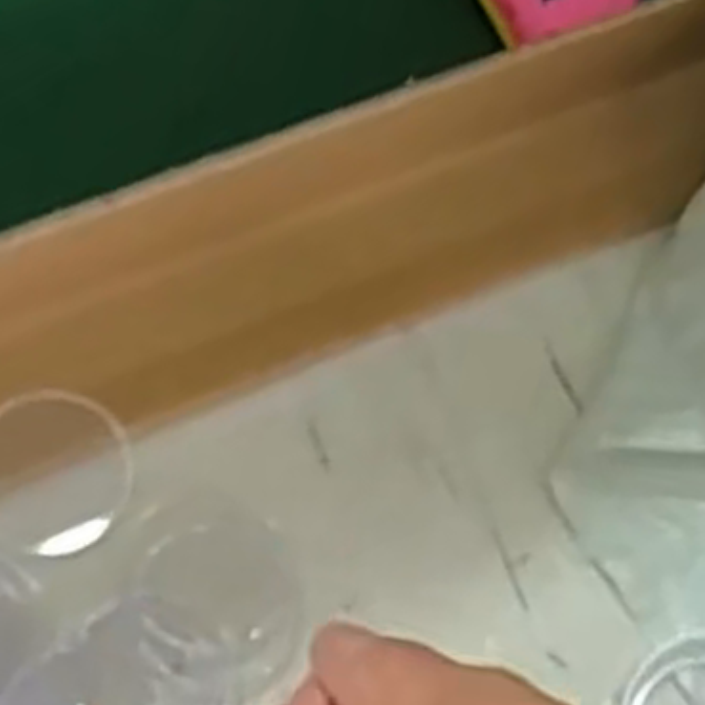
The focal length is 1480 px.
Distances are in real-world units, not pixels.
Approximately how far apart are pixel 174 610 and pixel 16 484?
56 mm

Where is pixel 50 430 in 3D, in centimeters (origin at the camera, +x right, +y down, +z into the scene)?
(-8.4, 2.2, 40.8)

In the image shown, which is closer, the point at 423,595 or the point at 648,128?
the point at 423,595

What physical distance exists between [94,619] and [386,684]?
0.11 meters

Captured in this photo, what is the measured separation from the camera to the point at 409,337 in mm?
433

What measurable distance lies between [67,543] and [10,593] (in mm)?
20

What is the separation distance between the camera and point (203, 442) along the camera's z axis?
41.4 centimetres

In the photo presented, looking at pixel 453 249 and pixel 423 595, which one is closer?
pixel 423 595

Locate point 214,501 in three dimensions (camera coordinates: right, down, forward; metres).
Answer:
(-0.038, 0.041, 0.405)

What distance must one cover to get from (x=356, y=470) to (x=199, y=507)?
0.05 metres

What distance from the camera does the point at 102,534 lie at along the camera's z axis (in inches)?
15.68

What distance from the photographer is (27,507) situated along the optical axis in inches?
15.78

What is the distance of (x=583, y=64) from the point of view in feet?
1.43

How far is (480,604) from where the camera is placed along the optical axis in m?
0.41

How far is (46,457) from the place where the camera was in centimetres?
40.7

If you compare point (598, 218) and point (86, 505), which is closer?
point (86, 505)

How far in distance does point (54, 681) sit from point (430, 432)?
0.12 m

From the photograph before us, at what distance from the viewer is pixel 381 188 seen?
429 mm

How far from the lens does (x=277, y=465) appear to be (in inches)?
16.36

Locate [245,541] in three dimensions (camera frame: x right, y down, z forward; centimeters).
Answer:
(-2.9, 5.1, 40.5)

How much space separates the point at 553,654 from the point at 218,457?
105 mm
